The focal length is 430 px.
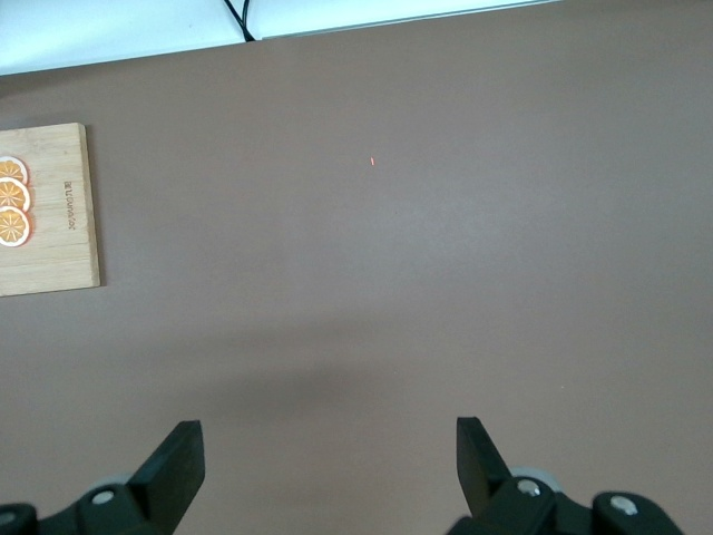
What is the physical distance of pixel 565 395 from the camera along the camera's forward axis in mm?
596

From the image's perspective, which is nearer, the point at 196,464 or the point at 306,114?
the point at 196,464

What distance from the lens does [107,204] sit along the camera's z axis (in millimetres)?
627

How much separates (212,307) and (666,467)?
0.673m

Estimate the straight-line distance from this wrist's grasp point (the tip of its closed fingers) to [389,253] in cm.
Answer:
45.4

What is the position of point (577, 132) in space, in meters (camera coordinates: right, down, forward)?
(0.303, -0.190, 0.593)

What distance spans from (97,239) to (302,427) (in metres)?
0.406

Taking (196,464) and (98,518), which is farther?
(196,464)

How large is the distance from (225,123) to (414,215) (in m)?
0.303

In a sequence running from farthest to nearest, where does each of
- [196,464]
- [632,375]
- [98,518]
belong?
[632,375] → [196,464] → [98,518]

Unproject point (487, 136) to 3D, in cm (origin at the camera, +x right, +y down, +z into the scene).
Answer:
(17.9, -18.5, 59.9)

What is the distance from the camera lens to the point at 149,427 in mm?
626

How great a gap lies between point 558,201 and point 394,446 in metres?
0.413

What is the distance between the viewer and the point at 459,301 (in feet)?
1.977

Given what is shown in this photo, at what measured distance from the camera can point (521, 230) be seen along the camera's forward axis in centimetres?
59.8

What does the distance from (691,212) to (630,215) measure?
0.082 metres

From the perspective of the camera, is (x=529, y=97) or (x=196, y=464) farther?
(x=529, y=97)

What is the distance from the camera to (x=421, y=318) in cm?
60.5

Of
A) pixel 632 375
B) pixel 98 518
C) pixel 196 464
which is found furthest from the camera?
pixel 632 375

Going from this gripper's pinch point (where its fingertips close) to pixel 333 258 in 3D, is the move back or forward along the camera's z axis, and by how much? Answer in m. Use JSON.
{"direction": "forward", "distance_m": 0.447}

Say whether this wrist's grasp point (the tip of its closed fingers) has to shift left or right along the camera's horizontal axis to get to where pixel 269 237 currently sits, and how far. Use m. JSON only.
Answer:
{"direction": "left", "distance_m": 0.118}

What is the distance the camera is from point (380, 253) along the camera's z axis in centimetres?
60.8

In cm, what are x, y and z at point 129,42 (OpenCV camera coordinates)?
(-33.3, -32.8, 61.9)

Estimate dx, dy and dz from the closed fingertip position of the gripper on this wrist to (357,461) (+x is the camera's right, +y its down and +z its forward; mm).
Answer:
(8, 214, 447)

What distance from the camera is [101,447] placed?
24.77 inches

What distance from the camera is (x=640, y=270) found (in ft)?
1.935

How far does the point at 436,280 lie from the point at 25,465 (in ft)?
2.179
